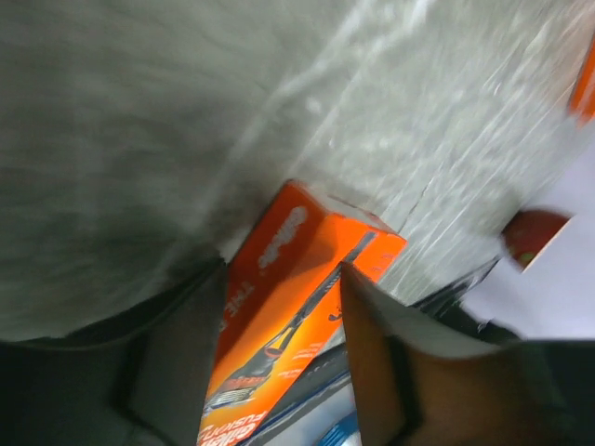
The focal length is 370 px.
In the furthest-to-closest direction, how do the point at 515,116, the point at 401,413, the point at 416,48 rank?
1. the point at 515,116
2. the point at 416,48
3. the point at 401,413

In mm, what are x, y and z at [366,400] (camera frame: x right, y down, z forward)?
(16, 40, 82)

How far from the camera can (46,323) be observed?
0.111 meters

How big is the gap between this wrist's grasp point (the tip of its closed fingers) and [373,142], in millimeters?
73

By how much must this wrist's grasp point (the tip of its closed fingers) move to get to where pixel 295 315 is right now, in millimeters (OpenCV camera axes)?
(5, 22, 10)

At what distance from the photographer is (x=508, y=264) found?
807mm

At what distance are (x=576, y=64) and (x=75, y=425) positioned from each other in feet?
1.312

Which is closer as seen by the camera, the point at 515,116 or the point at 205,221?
the point at 205,221

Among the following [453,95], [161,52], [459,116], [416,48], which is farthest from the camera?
[459,116]

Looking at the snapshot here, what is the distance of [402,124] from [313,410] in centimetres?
41.6

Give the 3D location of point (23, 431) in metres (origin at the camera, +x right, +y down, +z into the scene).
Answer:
(-0.033, 0.025, 0.043)

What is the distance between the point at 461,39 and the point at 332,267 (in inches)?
4.68

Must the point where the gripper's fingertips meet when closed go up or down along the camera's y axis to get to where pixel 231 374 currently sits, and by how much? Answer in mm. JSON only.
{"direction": "down", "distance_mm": 49}

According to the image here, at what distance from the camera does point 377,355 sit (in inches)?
2.82

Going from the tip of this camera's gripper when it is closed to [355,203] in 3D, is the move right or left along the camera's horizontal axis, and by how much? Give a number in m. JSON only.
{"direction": "right", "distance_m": 0.038}

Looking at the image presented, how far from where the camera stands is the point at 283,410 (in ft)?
1.200

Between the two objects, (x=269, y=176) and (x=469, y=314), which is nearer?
(x=269, y=176)

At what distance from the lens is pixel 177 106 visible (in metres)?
0.096

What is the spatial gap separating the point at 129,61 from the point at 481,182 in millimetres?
327

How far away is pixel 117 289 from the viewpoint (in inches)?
4.80

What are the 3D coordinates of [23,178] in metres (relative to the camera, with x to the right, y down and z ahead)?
(-0.062, -0.011, 0.082)

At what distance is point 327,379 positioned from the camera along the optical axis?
410 mm

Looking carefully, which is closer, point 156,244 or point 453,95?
point 156,244

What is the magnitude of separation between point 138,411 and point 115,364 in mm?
15

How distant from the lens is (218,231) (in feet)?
0.449

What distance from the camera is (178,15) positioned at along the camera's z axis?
0.270 feet

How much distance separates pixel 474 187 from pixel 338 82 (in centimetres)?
24.8
